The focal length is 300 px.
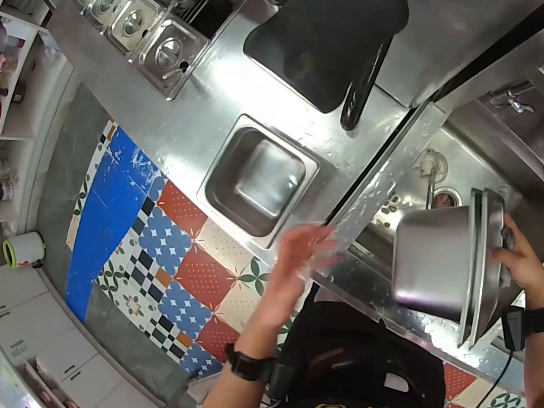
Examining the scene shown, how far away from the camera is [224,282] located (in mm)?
1653

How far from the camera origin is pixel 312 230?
0.37 metres

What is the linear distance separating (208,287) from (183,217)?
16.42 inches

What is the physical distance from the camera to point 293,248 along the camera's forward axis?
1.190 ft

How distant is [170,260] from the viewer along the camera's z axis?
1751mm

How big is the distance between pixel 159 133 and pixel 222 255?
1054 mm

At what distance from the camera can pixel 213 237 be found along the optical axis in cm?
162.2

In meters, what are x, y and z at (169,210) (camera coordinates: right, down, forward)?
(-0.591, 0.048, 1.678)

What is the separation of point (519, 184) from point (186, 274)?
1.68 metres

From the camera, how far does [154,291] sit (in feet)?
6.07

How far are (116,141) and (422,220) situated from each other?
193.0 cm

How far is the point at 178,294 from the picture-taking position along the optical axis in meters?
1.78

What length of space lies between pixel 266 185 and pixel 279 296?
11.57 inches

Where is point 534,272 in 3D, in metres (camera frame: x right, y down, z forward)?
(0.339, 0.108, 0.287)

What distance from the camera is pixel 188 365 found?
191.4cm

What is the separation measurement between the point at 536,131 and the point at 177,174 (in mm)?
793

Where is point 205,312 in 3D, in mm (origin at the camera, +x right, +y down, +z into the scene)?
(-427, 660, 1743)

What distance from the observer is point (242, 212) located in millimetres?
581
